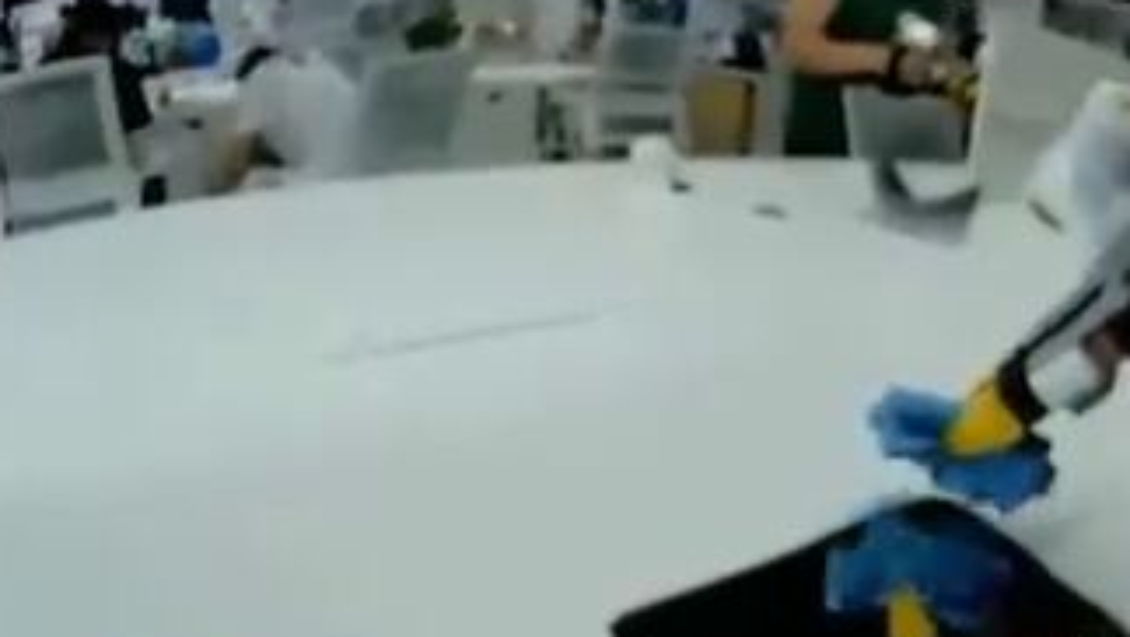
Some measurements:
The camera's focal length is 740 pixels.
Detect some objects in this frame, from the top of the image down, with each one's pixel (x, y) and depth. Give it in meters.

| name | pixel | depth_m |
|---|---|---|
| gray office chair | [631, 96] | 3.024 |
| gray office chair | [407, 110] | 2.048 |
| gray office chair | [879, 124] | 1.620 |

